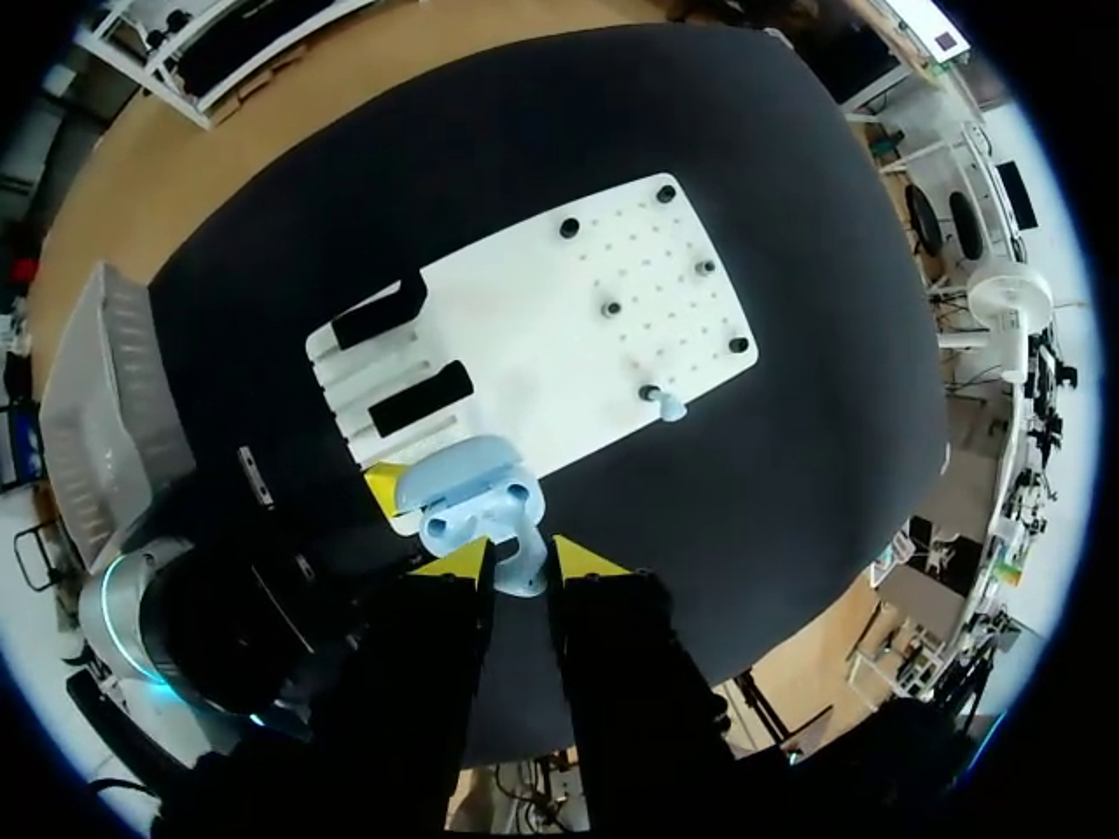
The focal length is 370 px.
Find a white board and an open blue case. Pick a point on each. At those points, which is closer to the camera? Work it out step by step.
White board: pixel (560, 313), depth ≈ 23.3 cm
Open blue case: pixel (458, 488), depth ≈ 12.8 cm
Depths: 12.8 < 23.3
Answer: open blue case
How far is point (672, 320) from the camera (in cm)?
23.9
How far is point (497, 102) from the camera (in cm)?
21.8
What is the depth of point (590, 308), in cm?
23.4
